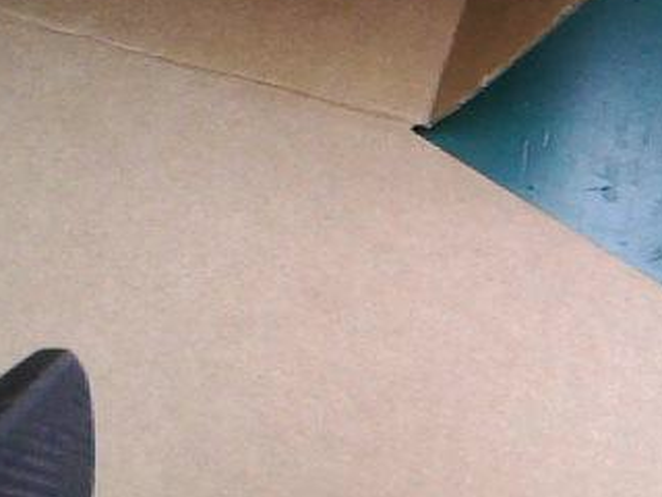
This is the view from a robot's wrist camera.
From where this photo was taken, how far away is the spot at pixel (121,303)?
28.2 cm
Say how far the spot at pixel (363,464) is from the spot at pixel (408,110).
9.7 cm
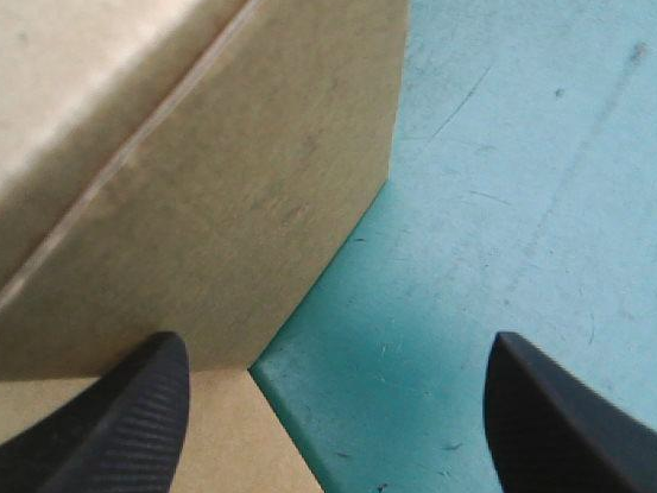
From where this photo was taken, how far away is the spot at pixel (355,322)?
25.2 cm
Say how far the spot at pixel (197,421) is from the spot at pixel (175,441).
14.4 cm
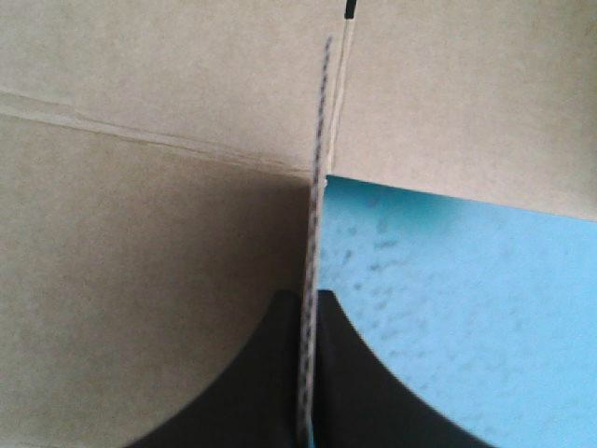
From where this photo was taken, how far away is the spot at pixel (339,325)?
9.8 cm
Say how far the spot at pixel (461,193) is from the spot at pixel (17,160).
18.1 cm
